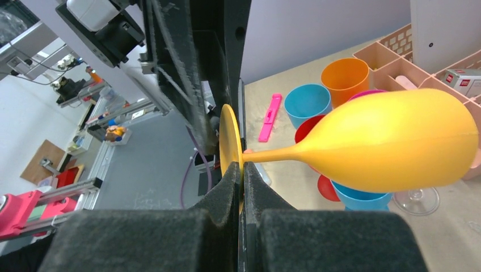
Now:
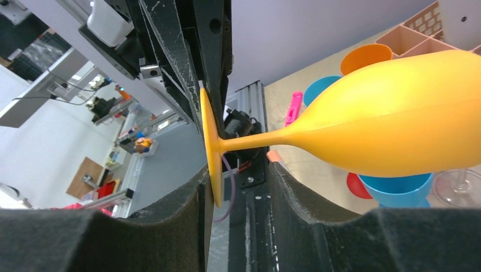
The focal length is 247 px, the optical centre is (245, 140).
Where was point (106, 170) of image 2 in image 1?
[69, 155]
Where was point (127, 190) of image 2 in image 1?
[96, 179]
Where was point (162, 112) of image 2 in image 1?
[137, 100]
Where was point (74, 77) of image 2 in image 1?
[39, 54]
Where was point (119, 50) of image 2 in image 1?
[99, 36]
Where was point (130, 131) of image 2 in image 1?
[100, 117]
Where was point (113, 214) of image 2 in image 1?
[78, 204]
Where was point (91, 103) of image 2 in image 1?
[57, 83]
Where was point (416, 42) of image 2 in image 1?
[389, 59]
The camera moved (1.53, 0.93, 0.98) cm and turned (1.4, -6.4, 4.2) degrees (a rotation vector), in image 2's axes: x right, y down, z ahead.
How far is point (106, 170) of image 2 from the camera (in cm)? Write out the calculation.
Match in image 1: (69, 155)
Lens distortion: small
Corrected for the turn = (69, 155) rotated by (-1.4, 6.4, -4.2) degrees = (109, 171)
Parallax in x = 109 - 106 = 3 px, too small to triangulate
Depth by eye ~ 285.4 cm
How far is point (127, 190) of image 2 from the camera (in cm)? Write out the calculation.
Match in image 1: (96, 179)
Lens distortion: small
Corrected for the turn = (96, 179) rotated by (-1.4, 6.4, -4.2) degrees = (134, 192)
Parallax in x = 134 - 127 = 7 px, too small to triangulate
Depth by eye ~ 83.0 cm
